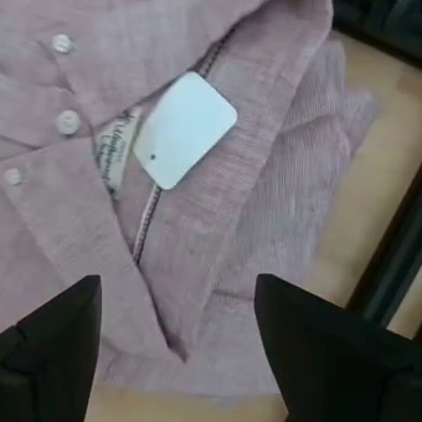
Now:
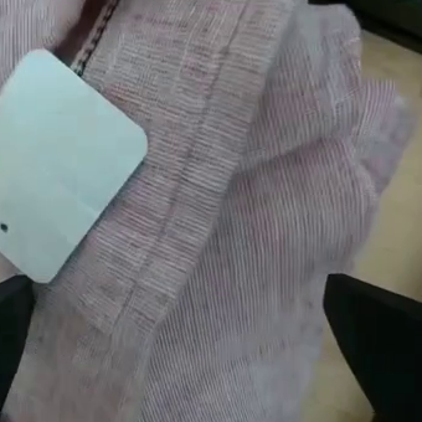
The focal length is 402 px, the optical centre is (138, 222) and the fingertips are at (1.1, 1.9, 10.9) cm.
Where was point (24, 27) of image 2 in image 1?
[171, 53]
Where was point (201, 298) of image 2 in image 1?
[253, 202]
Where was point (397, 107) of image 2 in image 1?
[367, 100]
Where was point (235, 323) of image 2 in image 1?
[270, 218]
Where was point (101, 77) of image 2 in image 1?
[215, 83]
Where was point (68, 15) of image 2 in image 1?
[200, 53]
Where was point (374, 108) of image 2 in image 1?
[353, 101]
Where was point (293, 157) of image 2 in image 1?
[307, 126]
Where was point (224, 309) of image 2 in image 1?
[265, 209]
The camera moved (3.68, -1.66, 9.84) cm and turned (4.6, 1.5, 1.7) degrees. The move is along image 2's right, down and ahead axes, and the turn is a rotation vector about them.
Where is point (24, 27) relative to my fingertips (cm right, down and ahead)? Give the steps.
Same point in image 1: (171, 53)
Lens distortion: small
With the camera's turn undone = (171, 53) rotated by (-4.6, -1.5, -1.7) degrees = (155, 89)
Shift in x = 155 - 24 = 131 px
Pixels from centre = 155 - 138 = 17 px
Depth = (focal length * move right - pixels from centre * move ahead) / shift = (402 * 3.68 - 17 * 9.84) / 131 = (1479.36 - 167.28) / 131 = 1312.08 / 131 = 10.0 cm
Right of the camera = (x - centre x) * depth / focal length = (24 - 138) * 10.0 / 402 = -2.8 cm
Down from the camera = (y - centre y) * depth / focal length = (27 - 222) * 10.0 / 402 = -4.9 cm
From the fingertips = (right, down, depth) - fingertips = (-2.8, -4.9, 10.0) - (1.1, 1.9, 10.9) = (-3.9, -6.8, -0.9) cm
Between the fingers? no
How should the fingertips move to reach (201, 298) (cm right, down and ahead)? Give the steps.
Same point in image 1: (253, 202)
Lens distortion: small
With the camera's turn undone = (253, 202) rotated by (-4.6, -1.5, -1.7) degrees = (241, 231)
Shift in y = 231 - 298 = -67 px
Pixels from centre = 231 - 222 = 9 px
Depth = (focal length * move down - pixels from centre * move ahead) / shift = (402 * (-1.66) - 9 * 9.84) / (-67) = (-667.32 - 88.56) / (-67) = -755.88 / (-67) = 11.3 cm
Right of the camera = (x - centre x) * depth / focal length = (201 - 138) * 11.3 / 402 = 1.8 cm
Down from the camera = (y - centre y) * depth / focal length = (298 - 222) * 11.3 / 402 = 2.1 cm
From the fingertips = (right, down, depth) - fingertips = (1.8, 2.1, 11.3) - (1.1, 1.9, 10.9) = (0.7, 0.2, 0.4) cm
Between the fingers? yes
